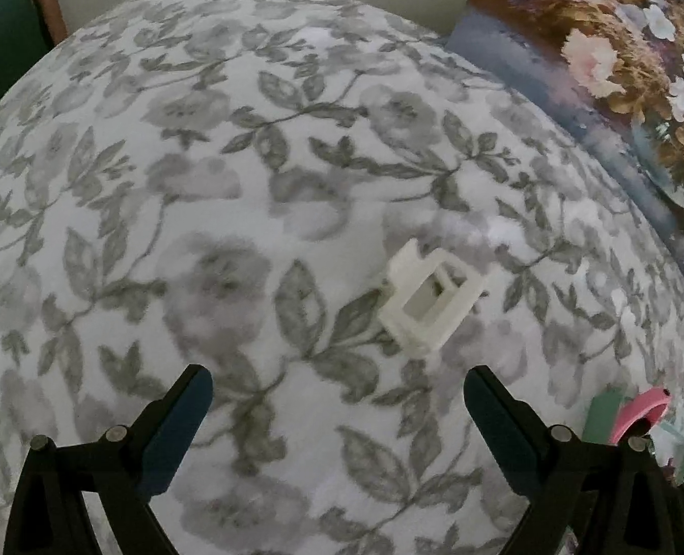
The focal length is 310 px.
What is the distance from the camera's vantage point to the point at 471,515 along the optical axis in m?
0.137

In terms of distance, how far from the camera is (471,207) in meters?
0.199

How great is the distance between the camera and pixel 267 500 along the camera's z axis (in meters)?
0.127

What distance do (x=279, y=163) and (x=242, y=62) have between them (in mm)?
127

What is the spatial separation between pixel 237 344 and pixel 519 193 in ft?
0.747

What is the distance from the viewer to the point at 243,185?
176mm

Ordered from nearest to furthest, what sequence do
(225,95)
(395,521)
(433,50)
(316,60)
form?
(395,521)
(225,95)
(316,60)
(433,50)

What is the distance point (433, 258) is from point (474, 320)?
49 millimetres

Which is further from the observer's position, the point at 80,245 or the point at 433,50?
the point at 433,50

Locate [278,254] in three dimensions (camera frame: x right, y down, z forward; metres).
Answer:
(-0.034, -0.012, 0.166)

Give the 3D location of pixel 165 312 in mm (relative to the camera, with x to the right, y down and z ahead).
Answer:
(-94, 19, 147)

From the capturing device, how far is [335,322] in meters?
0.161

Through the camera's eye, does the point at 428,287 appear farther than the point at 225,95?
No

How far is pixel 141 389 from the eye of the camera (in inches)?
5.20

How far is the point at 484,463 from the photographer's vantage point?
0.149m

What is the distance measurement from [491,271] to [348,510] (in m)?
0.167

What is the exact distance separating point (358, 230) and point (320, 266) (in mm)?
30

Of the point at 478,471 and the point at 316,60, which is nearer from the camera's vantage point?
the point at 478,471

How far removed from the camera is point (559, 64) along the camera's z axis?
0.706ft

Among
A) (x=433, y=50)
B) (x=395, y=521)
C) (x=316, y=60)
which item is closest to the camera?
(x=395, y=521)

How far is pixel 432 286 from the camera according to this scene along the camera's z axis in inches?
6.29

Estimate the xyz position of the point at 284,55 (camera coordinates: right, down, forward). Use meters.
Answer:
(-0.050, -0.199, 0.224)

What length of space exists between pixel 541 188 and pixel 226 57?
0.981ft
